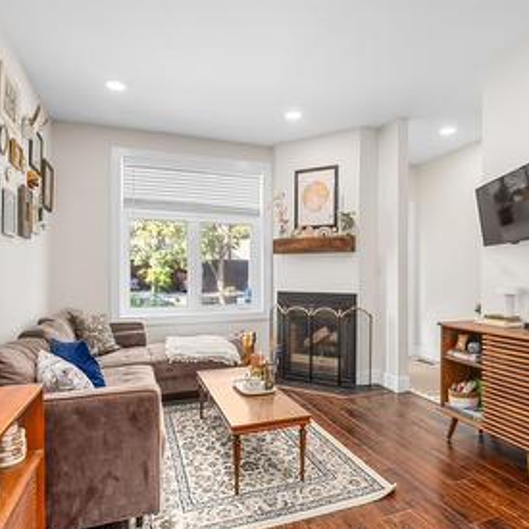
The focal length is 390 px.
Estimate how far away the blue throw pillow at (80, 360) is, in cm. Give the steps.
Edge pixels: (50, 340), (106, 385)
Actual span ≈ 42.2 cm
Span in the image = √((106 − 50)² + (385 − 340)²) = 72 px
Distance from the camera = focal length × actual span ÷ span in the image = 390 × 42.2 ÷ 72 = 228.6 cm
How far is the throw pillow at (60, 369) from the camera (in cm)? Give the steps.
Edge pixels: (36, 357), (94, 388)
Actual span ≈ 32.0 cm
Span in the image = √((94 − 36)² + (388 − 357)²) = 66 px
Distance from the camera = focal length × actual span ÷ span in the image = 390 × 32.0 ÷ 66 = 189.1 cm
